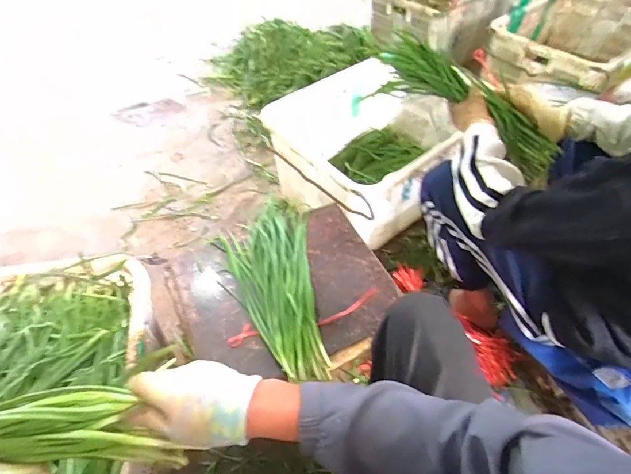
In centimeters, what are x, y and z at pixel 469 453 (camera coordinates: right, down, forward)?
(14.8, 20.7, 35.7)

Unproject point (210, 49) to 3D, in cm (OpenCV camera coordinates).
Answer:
(-59.9, -106.8, 212.5)

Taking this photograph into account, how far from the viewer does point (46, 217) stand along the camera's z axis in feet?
4.470

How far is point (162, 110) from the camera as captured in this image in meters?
1.717

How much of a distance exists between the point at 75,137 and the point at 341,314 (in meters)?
1.521

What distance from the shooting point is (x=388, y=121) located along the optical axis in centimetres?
151.9

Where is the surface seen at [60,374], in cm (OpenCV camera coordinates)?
(-43.0, 23.2, 62.7)

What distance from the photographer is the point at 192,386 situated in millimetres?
377

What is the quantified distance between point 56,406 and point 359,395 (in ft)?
0.983

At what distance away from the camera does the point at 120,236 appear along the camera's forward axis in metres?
1.258

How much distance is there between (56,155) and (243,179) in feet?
2.746

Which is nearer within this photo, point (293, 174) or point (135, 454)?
point (135, 454)

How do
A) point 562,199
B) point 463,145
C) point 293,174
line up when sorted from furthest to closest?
point 293,174, point 463,145, point 562,199

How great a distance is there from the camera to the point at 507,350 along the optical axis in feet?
3.256

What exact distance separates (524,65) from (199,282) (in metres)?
1.296

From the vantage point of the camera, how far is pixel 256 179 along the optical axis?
56.49 inches

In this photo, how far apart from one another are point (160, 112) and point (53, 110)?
556 mm

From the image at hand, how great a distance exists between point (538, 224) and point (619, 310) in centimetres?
21.1

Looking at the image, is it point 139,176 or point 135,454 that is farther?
point 139,176

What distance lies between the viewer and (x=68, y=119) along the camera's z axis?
1714 mm

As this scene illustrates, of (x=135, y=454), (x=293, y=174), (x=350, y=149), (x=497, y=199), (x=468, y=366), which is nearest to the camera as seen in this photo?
(x=135, y=454)

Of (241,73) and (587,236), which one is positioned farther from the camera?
(241,73)

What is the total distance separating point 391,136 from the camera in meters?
1.544
